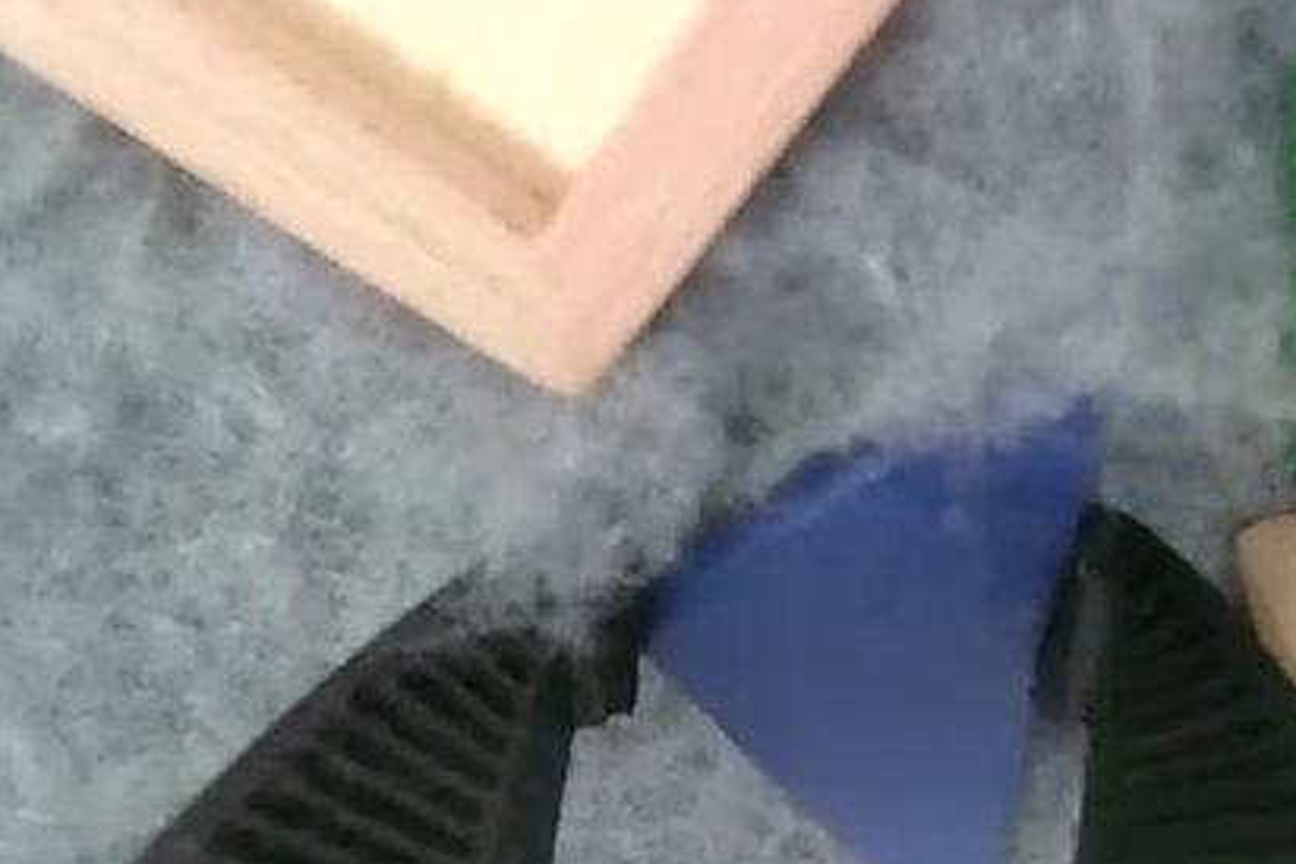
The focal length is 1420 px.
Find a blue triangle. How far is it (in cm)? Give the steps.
Position in the image: (856, 629)
Endpoints: (662, 595), (1033, 683)
Apparent size = √((1033 - 662)² + (683 - 595)²) = 381 px
True size ≈ 3.2 cm
Depth = focal length × true size / apparent size = 1420 × 3.2 / 381 = 11.9 cm
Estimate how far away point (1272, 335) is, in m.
0.11
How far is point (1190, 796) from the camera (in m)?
0.09
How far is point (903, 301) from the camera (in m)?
0.11
